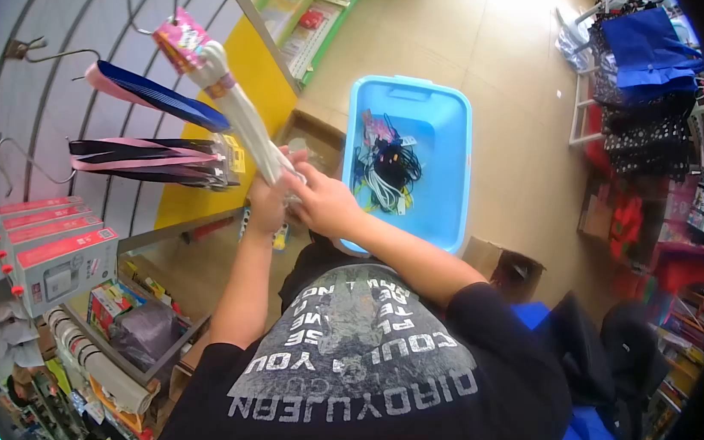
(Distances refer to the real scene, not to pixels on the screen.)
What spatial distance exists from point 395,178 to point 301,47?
33.80 inches

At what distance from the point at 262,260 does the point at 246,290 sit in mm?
57

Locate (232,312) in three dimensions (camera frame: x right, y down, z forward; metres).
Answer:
(-0.192, 0.154, 0.379)

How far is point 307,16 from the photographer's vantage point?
1.046 meters

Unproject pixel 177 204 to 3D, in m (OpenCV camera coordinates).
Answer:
(-0.546, -0.044, 0.690)

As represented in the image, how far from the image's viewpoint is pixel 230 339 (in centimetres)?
36.4

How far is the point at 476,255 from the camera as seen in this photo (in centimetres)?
124.9

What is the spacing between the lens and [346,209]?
409mm

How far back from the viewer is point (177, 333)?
1276 mm

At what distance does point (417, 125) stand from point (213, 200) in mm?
768

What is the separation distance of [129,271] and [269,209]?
6.571 ft

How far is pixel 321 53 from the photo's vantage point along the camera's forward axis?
1170 mm

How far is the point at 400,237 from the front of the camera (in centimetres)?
40.2

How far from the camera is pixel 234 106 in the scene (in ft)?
0.864

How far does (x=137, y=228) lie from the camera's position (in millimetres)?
494

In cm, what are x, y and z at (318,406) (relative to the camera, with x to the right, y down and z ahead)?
(-2.6, 16.5, 18.7)
